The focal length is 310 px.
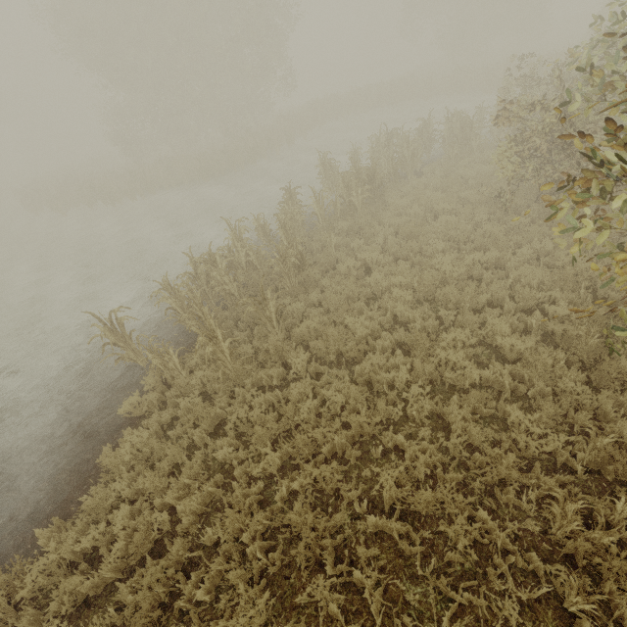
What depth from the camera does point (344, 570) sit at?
4.07 metres

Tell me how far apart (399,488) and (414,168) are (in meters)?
12.9

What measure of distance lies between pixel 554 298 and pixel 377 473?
5422 mm

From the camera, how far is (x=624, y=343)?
3.91 m

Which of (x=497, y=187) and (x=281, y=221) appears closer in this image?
(x=281, y=221)

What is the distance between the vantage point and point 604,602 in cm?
345

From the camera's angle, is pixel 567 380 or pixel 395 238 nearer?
pixel 567 380

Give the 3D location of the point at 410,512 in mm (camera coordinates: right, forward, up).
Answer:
(1396, 4488, -2854)

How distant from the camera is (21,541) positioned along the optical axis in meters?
5.50

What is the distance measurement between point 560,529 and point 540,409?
1.87 metres

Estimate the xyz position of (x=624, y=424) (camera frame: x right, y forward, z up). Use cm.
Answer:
(439, 442, -157)

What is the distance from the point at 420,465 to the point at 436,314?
381cm

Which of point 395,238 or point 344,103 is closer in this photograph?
point 395,238

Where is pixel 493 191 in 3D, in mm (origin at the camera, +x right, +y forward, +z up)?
(5802, 10117, 3936)

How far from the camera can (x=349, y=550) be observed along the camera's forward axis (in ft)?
14.2

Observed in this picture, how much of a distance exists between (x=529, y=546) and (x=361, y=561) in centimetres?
213

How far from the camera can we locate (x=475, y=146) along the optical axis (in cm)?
1347

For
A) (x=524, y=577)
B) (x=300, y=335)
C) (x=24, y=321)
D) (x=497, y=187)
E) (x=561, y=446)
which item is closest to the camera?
(x=524, y=577)

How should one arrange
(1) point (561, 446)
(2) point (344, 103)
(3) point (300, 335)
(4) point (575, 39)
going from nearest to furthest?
1. (1) point (561, 446)
2. (3) point (300, 335)
3. (2) point (344, 103)
4. (4) point (575, 39)

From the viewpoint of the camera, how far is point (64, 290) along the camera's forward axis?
13.7 metres

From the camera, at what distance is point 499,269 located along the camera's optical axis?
26.0 feet

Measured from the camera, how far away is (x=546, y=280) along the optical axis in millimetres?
6984
